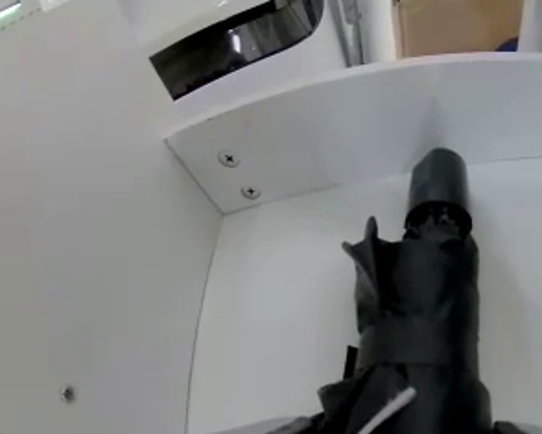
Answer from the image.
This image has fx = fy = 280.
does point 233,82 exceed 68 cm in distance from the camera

No

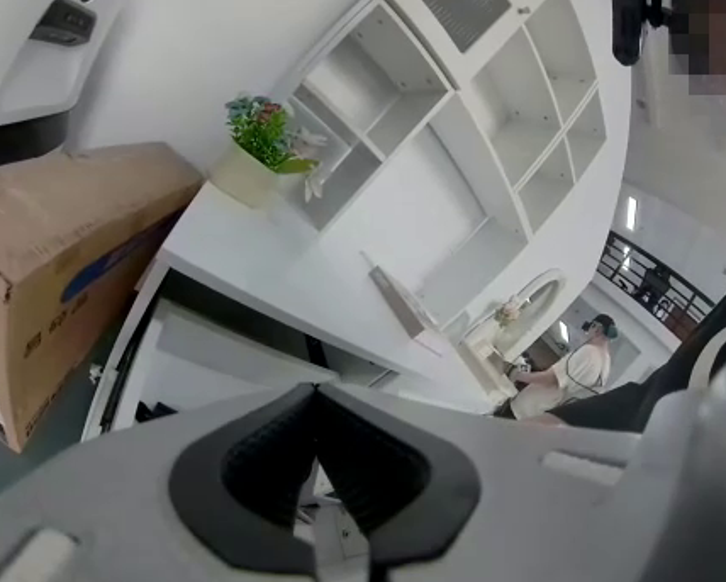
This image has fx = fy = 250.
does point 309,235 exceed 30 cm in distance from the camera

Yes

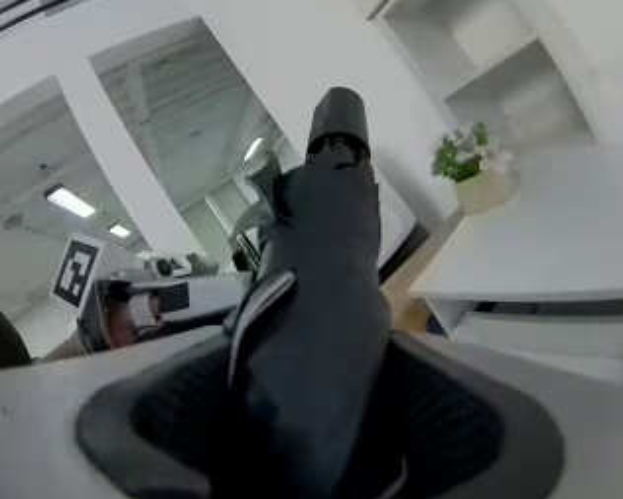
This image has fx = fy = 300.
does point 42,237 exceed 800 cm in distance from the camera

No

